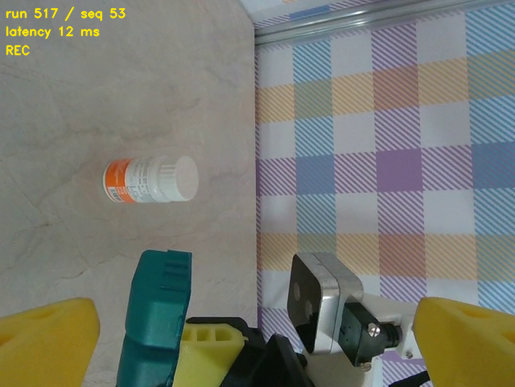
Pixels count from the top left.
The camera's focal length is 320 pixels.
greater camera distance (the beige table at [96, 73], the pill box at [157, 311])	The beige table.
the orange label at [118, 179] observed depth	29 cm.
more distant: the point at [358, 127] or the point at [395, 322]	The point at [358, 127].
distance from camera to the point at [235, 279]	58 cm.
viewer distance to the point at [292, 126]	74 cm.
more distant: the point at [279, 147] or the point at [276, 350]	The point at [279, 147].
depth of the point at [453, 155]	63 cm.
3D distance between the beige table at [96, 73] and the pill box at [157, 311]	26 cm.
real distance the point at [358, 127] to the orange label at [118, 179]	55 cm.
